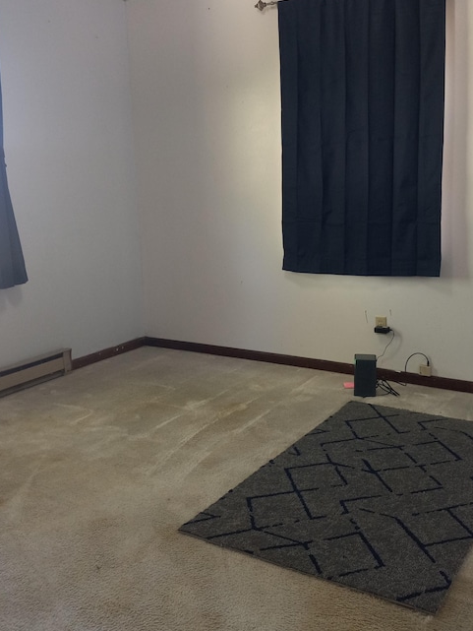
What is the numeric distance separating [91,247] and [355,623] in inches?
127

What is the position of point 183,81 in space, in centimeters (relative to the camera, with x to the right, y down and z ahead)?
(-37, -164, 434)

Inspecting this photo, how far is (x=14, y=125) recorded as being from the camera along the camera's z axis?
150 inches

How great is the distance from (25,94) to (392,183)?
2.31 meters

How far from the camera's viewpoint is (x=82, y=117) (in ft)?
13.9

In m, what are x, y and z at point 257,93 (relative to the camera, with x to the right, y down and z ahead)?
(0.14, -1.46, 4.04)

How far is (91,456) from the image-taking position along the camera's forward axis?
2995 mm

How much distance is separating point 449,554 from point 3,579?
4.86 feet

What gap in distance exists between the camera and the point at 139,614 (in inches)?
75.6

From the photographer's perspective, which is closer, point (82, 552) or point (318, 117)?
point (82, 552)

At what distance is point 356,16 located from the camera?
3532mm

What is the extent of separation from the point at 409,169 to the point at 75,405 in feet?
7.72

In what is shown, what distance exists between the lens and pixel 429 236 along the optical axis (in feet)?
11.7

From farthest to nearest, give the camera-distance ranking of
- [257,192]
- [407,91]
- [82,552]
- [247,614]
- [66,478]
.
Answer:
[257,192], [407,91], [66,478], [82,552], [247,614]

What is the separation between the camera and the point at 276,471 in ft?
9.06

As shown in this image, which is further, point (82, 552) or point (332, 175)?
point (332, 175)

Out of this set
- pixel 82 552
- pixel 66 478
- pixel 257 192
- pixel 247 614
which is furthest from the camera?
pixel 257 192

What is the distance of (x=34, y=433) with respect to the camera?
10.7 ft

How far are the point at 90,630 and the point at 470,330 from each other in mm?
2632

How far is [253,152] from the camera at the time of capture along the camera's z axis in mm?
4143

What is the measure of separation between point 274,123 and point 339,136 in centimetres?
50

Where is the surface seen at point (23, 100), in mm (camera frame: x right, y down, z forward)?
(-1312, -1320, 3845)

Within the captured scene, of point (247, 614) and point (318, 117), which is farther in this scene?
point (318, 117)
